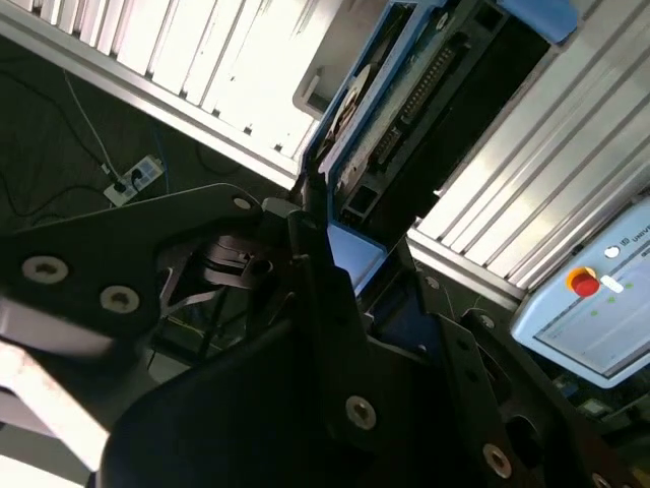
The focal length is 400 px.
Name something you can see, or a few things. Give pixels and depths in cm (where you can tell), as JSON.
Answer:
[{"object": "red button", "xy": [583, 282], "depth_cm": 49.8}, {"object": "disk", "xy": [351, 112]}]

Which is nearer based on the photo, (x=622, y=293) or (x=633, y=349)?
(x=622, y=293)

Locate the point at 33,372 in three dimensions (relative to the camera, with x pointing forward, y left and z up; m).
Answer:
(0.060, 0.044, -0.020)

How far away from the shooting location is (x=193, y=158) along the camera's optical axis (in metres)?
1.34

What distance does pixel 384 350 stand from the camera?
3.51 inches

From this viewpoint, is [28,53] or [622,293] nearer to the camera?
[622,293]

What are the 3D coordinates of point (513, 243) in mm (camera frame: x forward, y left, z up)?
(532, -252, -2)

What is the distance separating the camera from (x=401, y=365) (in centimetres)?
8.8

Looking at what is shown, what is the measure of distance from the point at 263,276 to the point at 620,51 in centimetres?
48.8

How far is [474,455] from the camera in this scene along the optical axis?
66 millimetres

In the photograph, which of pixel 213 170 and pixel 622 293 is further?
pixel 213 170

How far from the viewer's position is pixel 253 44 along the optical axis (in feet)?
1.38

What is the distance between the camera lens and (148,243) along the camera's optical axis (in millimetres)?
80

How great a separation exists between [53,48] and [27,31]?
0.088ft

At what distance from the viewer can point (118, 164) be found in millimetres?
1353

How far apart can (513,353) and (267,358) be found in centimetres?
6.9

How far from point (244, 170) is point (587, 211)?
1068 millimetres

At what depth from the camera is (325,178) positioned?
14.6 cm
